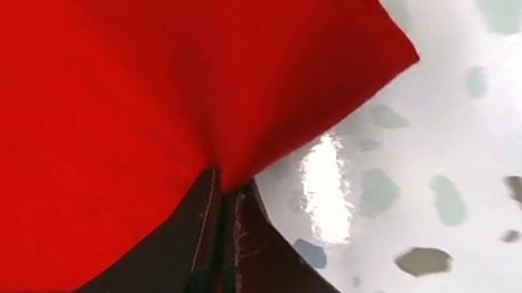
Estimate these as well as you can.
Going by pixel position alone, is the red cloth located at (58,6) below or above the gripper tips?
In the image, the red cloth located at (58,6) is above the gripper tips.
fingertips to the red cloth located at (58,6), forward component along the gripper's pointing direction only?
About 0.094 m, forward only.
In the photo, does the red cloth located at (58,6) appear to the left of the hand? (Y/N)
Y
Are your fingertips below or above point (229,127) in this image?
The fingertips appear below point (229,127) in the image.
